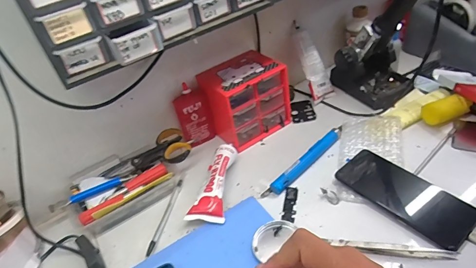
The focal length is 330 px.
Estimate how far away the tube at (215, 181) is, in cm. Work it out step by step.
Opposite edges: (230, 144), (194, 220)
Real size parallel to the image plane ≈ 12.9 cm
Size in the image = √((230 − 194)² + (220 − 144)²) = 84 px
Distance = focal length × real size ÷ size in the image = 330 × 12.9 ÷ 84 = 50.7 cm
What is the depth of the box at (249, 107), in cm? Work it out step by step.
Opposite edges: (211, 112), (288, 77)
Real size parallel to the image plane ≈ 15.2 cm
Size in the image = √((288 − 211)² + (112 − 77)²) = 85 px
Distance = focal length × real size ÷ size in the image = 330 × 15.2 ÷ 85 = 59.0 cm
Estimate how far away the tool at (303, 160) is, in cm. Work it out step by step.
Opposite edges: (262, 197), (341, 125)
Real size parallel to the image plane ≈ 16.9 cm
Size in the image = √((341 − 262)² + (197 − 125)²) = 107 px
Distance = focal length × real size ÷ size in the image = 330 × 16.9 ÷ 107 = 52.1 cm
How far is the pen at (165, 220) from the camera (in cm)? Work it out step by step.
Opposite edges: (184, 175), (147, 257)
Real size parallel to the image plane ≈ 13.2 cm
Size in the image = √((184 − 147)² + (257 − 175)²) = 90 px
Distance = focal length × real size ÷ size in the image = 330 × 13.2 ÷ 90 = 48.4 cm
